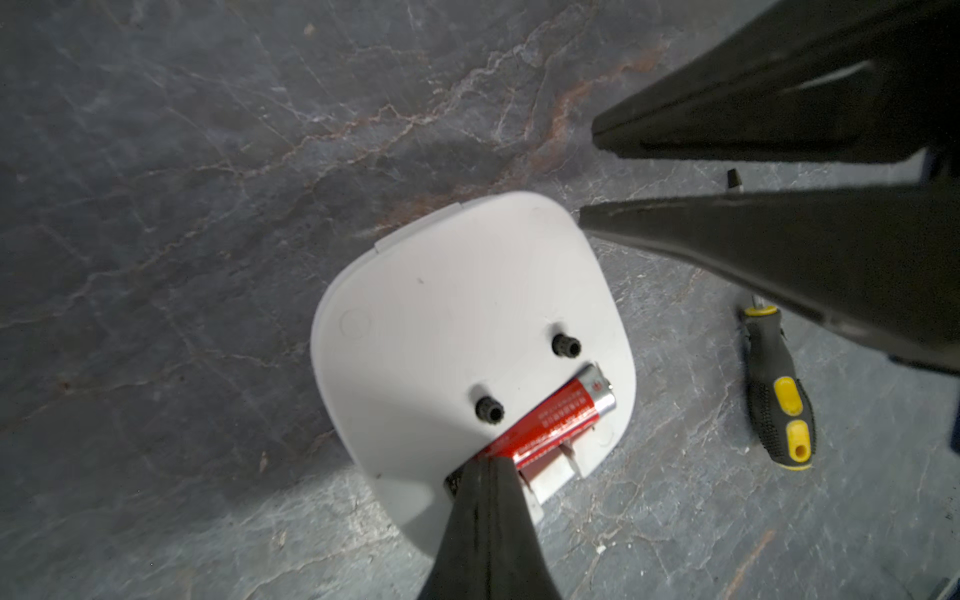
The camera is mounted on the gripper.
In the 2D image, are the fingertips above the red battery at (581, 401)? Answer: no
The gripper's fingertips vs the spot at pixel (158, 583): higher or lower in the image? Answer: higher
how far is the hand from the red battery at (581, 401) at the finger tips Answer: approximately 3.5 centimeters
